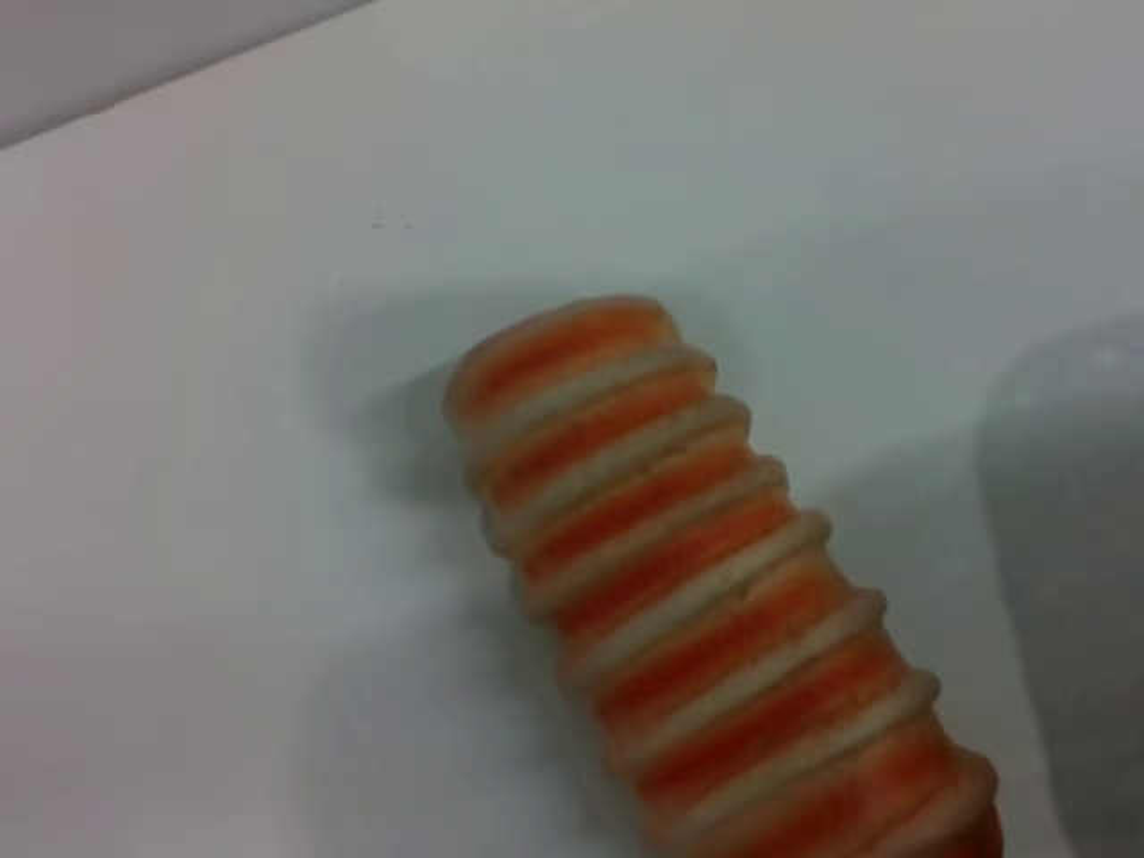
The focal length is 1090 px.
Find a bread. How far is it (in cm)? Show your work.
Location: (764, 719)
Edges: (582, 697), (825, 546)
Span in pixels = √((825 - 582)² + (697 - 546)²) = 286 px
Actual span ≈ 5.7 cm
Depth = focal length × actual span / span in pixels = 1090 × 5.7 / 286 = 21.7 cm
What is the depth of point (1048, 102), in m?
0.279
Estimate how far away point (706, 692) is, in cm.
20.1
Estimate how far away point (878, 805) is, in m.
0.193
